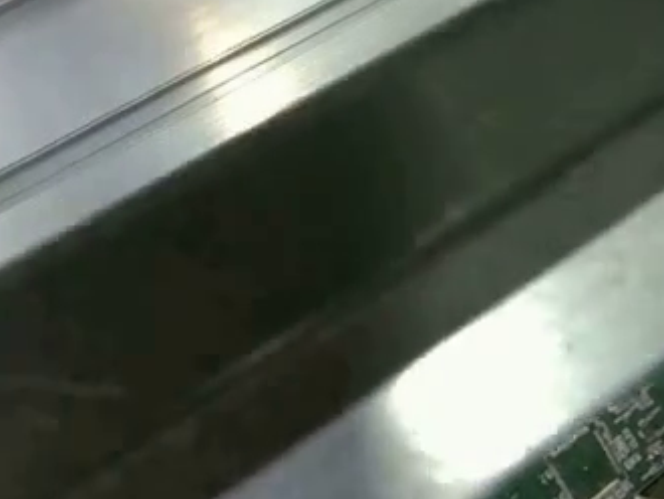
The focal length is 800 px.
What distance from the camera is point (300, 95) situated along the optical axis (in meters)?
0.22

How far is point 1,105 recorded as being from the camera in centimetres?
19.4

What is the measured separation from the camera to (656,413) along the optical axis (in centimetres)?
22.2

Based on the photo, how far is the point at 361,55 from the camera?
8.84 inches

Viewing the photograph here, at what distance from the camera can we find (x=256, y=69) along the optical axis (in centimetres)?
21.7

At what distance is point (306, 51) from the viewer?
221 mm

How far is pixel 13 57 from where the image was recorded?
0.20 meters

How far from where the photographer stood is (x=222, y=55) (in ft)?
0.70
